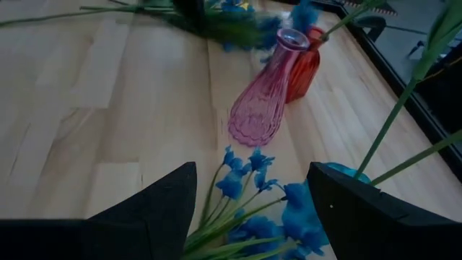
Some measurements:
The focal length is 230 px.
Question: Does the pink vase at column 257, row 110 sit on the left-hand side of the gripper in this picture? True or false?
Answer: False.

Question: Does the red vase at column 304, row 69 sit on the left-hand side of the gripper in this picture? True or false?
Answer: False.

Question: Does the stem at column 435, row 147 sit on the left-hand side of the gripper in this picture? True or false?
Answer: False.

Question: how far is the red vase at column 304, row 69 in front of gripper along the direction its pointing
Answer: 25.4 centimetres.

Question: In image space from the wrist cam, does the gripper go up or down toward the red vase at column 304, row 69?
Answer: Up.

